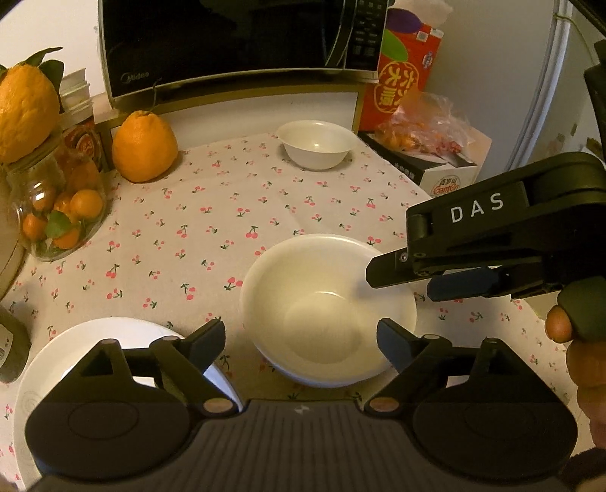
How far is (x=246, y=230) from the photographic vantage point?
11.38 inches

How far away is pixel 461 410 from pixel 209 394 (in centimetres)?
6.3

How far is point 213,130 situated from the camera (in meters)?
0.423

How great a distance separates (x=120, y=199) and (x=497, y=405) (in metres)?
0.399

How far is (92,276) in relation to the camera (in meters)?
0.225

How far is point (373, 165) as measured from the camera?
0.400 meters

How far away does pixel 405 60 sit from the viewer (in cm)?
45.3

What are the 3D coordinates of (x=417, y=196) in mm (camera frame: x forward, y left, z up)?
(354, -158, 82)

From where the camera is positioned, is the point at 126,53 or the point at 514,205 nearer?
the point at 514,205

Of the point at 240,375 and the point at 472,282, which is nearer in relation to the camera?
the point at 472,282

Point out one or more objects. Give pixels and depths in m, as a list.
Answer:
- microwave [242,38]: 0.298 m
- knobbly-skinned orange citrus [144,147]: 0.295 m

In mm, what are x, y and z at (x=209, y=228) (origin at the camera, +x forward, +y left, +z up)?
(287, 96, 30)

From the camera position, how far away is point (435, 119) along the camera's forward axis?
0.547 meters

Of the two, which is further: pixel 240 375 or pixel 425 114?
pixel 425 114

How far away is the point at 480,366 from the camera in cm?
6.9

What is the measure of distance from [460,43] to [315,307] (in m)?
0.802

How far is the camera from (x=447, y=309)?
0.238m

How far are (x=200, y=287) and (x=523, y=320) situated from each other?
333 millimetres
